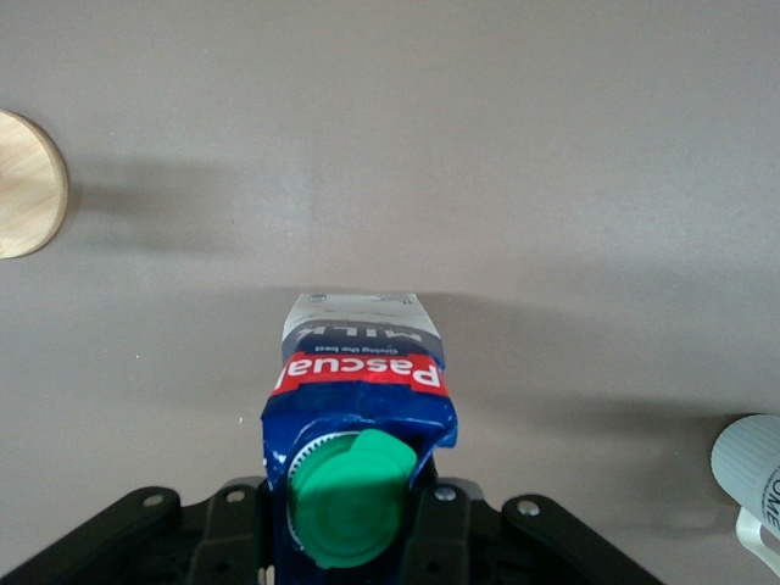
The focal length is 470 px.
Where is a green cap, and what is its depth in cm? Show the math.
Position in the image: (350, 484)
Edge pixels: (290, 483), (402, 512)
Span in pixels = √((402 - 290)² + (512 - 483)²) = 116 px
True span ≈ 2.8 cm
Distance from the camera = focal length · true span / span in pixels = 470 · 2.8 / 116 = 11.3 cm
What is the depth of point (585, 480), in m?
0.402
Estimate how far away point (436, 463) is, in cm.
40.9
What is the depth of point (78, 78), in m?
0.388
